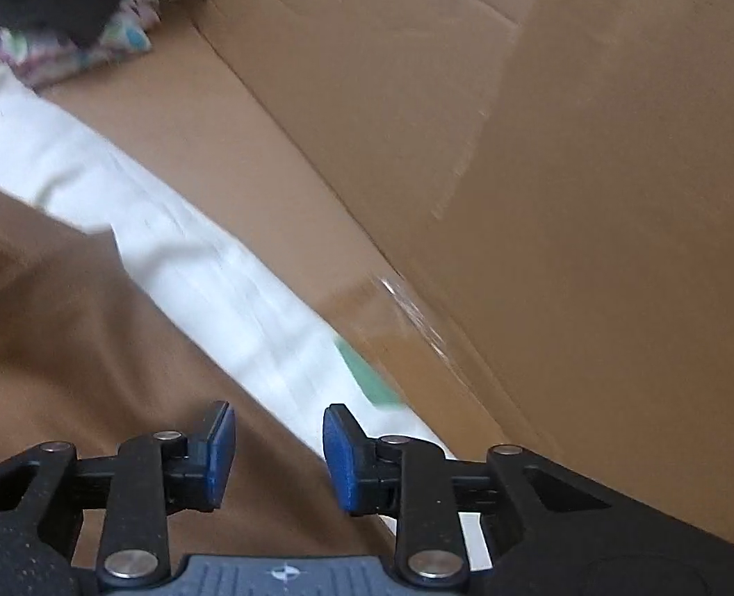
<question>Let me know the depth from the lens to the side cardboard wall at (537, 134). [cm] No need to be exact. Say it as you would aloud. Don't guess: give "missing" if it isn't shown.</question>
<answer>Sixteen centimetres</answer>
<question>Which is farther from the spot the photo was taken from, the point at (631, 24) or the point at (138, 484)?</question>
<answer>The point at (631, 24)</answer>
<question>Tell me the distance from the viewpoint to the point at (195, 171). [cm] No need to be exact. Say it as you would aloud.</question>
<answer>Twenty-seven centimetres</answer>
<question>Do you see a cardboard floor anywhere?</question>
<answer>Yes</answer>
